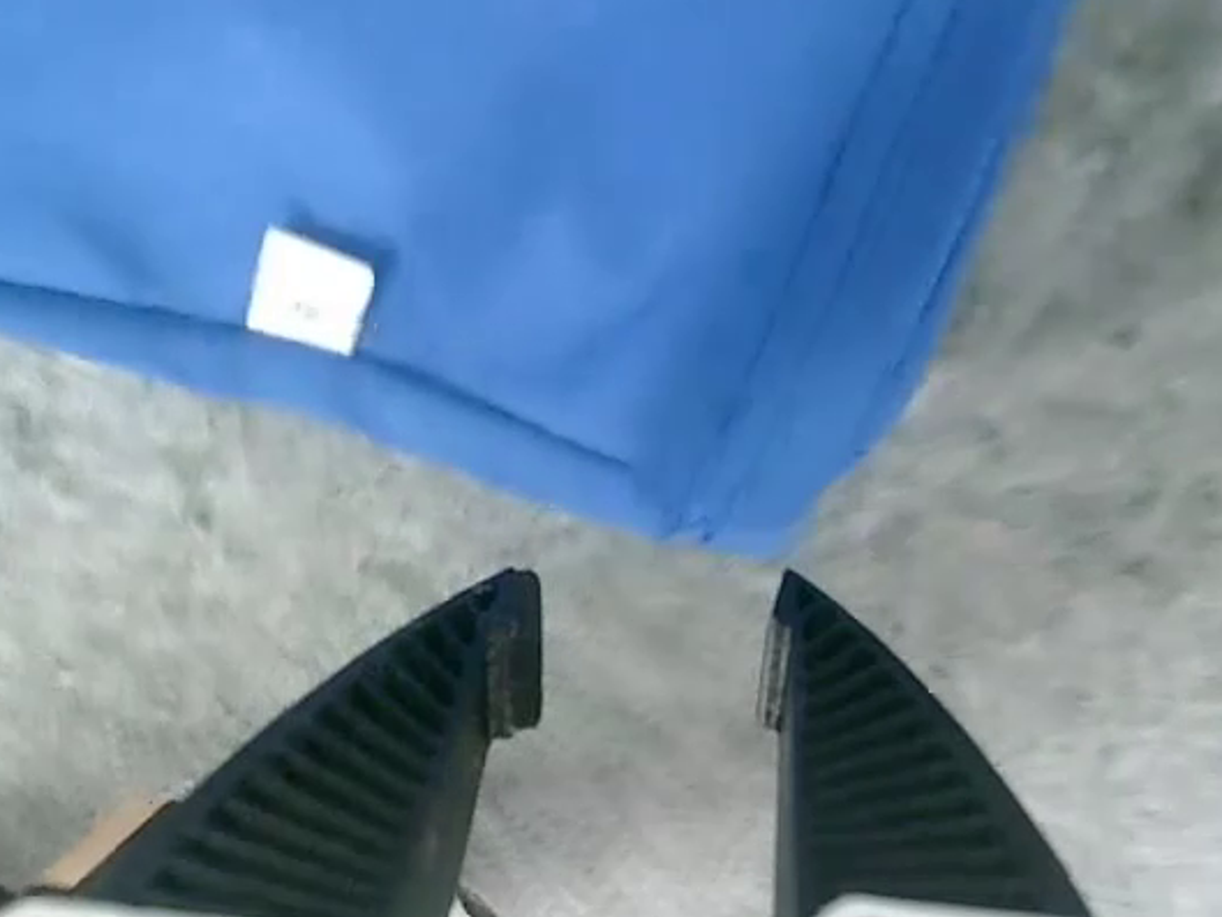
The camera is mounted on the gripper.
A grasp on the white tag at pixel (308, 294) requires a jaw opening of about 1.7 cm.
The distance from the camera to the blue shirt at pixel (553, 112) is 13.8 cm.
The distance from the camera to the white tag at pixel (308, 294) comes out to 15.6 cm.
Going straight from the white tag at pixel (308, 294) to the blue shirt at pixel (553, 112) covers 4.7 cm.
